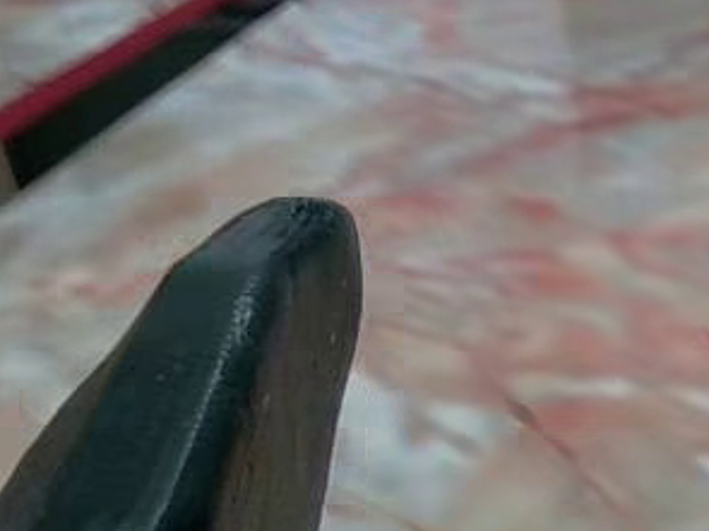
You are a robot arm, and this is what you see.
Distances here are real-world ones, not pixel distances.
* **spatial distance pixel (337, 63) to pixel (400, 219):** 23.1cm
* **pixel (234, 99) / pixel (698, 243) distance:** 30.0cm
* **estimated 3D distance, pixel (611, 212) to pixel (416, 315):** 9.7cm
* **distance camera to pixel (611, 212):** 37.3cm
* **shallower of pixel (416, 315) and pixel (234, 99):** Pixel (416, 315)
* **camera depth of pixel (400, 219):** 39.6cm
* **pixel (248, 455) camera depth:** 6.8cm
